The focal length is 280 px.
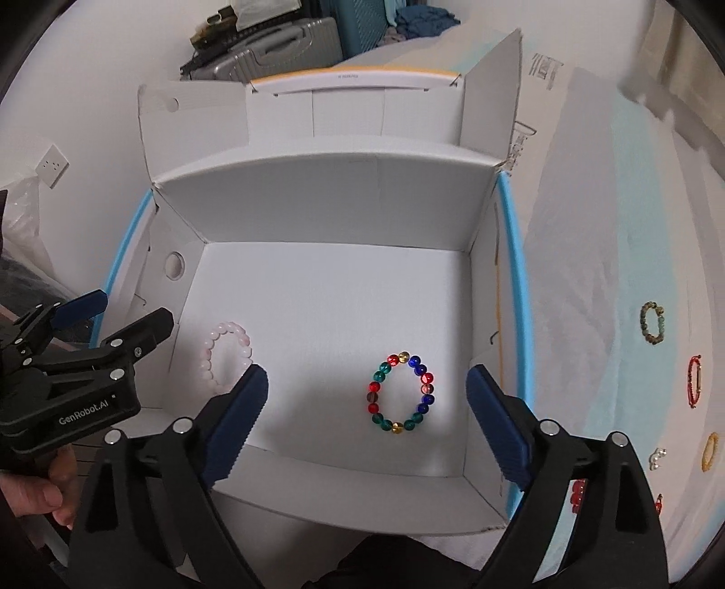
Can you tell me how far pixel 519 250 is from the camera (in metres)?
0.148

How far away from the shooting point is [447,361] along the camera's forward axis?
0.786 ft

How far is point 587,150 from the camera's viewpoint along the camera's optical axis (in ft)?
1.215

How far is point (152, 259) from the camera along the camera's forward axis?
23.0 cm

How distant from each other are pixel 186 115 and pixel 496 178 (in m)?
0.350

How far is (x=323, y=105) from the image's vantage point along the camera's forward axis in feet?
1.140

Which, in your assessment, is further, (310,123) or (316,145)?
(310,123)

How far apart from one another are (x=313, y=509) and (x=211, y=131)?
1.394 ft

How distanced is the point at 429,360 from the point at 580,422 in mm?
177

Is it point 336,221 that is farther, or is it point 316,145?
point 336,221

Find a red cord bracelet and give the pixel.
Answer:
(694, 380)

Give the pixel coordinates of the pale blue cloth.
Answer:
(635,235)

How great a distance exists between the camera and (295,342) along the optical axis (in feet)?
0.852

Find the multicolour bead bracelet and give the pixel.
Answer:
[399,393]

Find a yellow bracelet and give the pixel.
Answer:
(710, 451)

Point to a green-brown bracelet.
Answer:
(653,325)

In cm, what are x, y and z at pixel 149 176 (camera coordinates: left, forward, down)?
(23.6, 20.6, -12.8)

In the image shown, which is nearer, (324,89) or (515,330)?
(515,330)

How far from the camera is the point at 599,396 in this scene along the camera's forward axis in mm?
206

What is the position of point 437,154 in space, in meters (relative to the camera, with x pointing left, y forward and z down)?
(-0.048, 0.180, -0.103)

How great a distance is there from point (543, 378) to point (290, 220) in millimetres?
297

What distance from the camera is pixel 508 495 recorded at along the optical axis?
105mm
